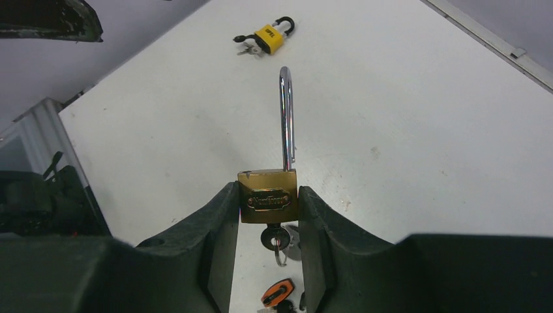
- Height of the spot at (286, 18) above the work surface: 20 millimeters
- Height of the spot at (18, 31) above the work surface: 373 millimeters
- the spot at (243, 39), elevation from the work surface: 18 millimeters
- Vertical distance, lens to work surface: 447 millimeters
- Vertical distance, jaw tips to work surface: 303 millimeters
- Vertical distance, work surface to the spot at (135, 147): 0 millimeters
